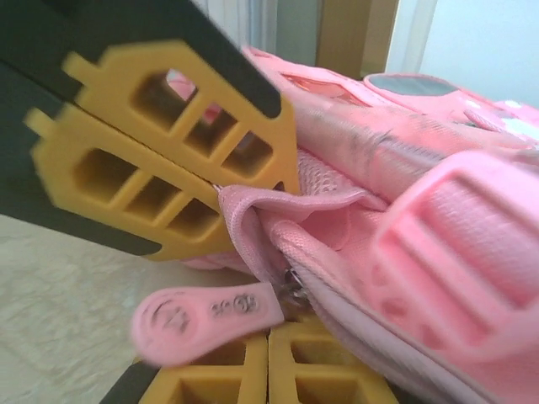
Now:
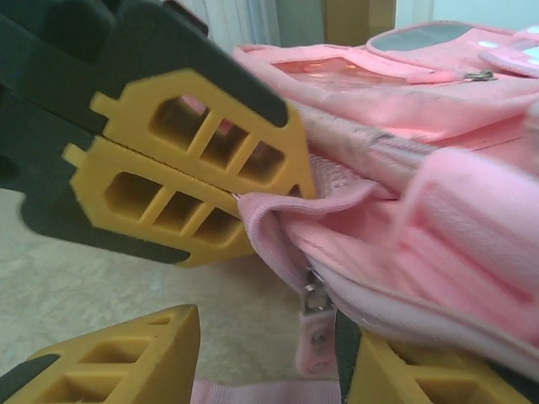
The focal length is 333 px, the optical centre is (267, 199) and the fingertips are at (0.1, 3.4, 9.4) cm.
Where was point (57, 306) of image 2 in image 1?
[20, 312]
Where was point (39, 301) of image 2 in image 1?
[1, 304]
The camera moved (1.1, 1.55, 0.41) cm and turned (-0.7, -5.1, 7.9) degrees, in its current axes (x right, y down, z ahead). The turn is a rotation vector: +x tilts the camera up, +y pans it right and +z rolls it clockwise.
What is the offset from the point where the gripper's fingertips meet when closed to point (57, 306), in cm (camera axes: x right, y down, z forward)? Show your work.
In image 1: (20, 312)
Lens distortion: small
With the camera's turn undone = (20, 312) rotated by (0.7, 5.1, -7.9) degrees = (80, 330)
Shift in y = 330 - 306 = 24 px
Pixels from centre = 330 - 199 = 131 px
Depth = (focal length * move down - pixels from centre * move ahead) / shift = (333 * 1.55 - 131 * 0.41) / 24 = (516.15 - 53.71) / 24 = 462.44 / 24 = 19.3 cm
Right of the camera ~ -12.4 cm
Down from the camera ~ 6.2 cm
From the fingertips = (right, down, depth) - fingertips = (-12.4, 6.2, 19.3) - (0.1, 3.4, 9.4) = (-12.5, 2.8, 9.9) cm
If I closed now, would that point be between the fingertips? no
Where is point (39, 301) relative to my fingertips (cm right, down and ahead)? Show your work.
In image 1: (1, 304)
Lens distortion: small
With the camera's turn undone = (1, 304) rotated by (0.7, 5.1, -7.9) degrees = (62, 325)
Shift in y = 325 - 301 = 24 px
Pixels from centre = 325 - 199 = 126 px
Depth = (focal length * move down - pixels from centre * move ahead) / shift = (333 * 1.55 - 126 * 0.41) / 24 = (516.15 - 51.66) / 24 = 464.49 / 24 = 19.4 cm
Right of the camera ~ -13.5 cm
Down from the camera ~ 6.0 cm
From the fingertips = (right, down, depth) - fingertips = (-13.5, 6.0, 19.4) - (0.1, 3.4, 9.4) = (-13.6, 2.6, 10.0) cm
If I closed now, would that point be between the fingertips? no
